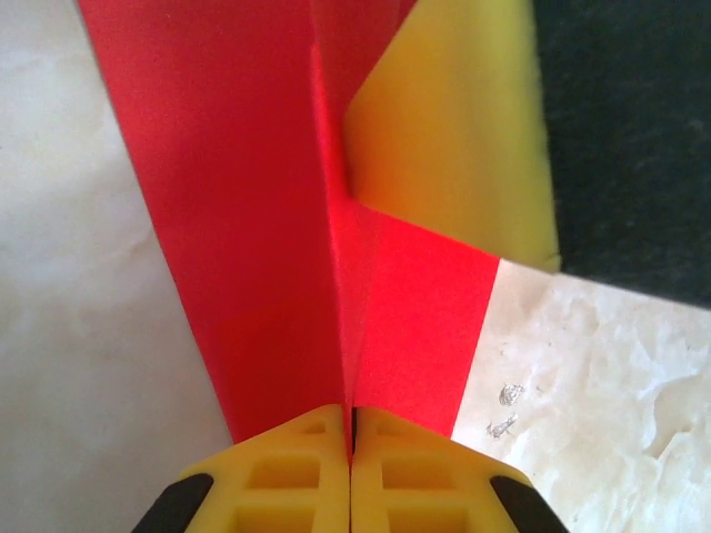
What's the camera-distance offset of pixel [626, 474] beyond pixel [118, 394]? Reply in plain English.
Pixel [626, 474] is 8.1 centimetres farther back.
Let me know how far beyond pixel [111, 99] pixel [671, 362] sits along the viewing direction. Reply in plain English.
9.7 centimetres farther.
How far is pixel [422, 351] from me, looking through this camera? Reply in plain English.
Depth: 12.2 centimetres.
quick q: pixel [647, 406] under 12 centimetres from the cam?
No
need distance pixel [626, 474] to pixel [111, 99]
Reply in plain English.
That's roughly 20.9 centimetres.
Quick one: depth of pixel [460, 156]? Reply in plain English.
4.9 centimetres, roughly.
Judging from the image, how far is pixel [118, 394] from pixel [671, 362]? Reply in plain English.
Best guess: 20.8 centimetres.
